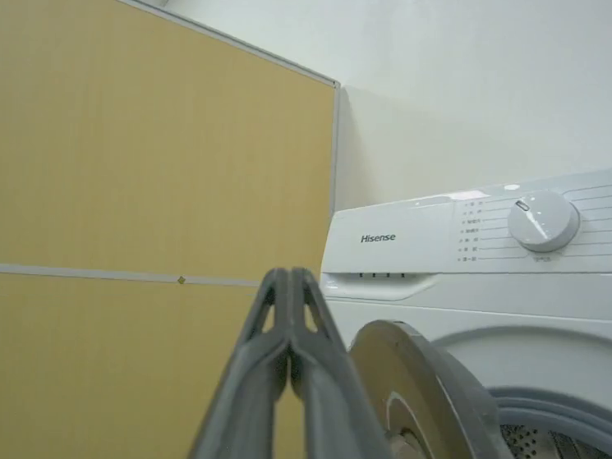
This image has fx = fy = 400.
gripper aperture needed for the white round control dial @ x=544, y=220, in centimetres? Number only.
6.0
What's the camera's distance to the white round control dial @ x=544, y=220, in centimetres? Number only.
35.3
